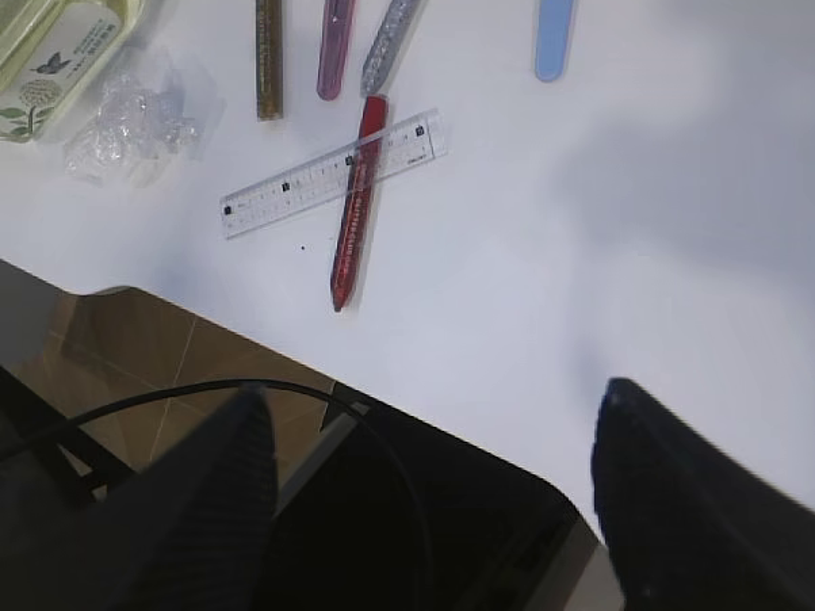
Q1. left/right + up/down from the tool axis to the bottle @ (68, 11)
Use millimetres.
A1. Approximately 231 millimeters left and 40 millimeters up.

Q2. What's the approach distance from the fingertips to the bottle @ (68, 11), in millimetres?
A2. 377 millimeters or so.

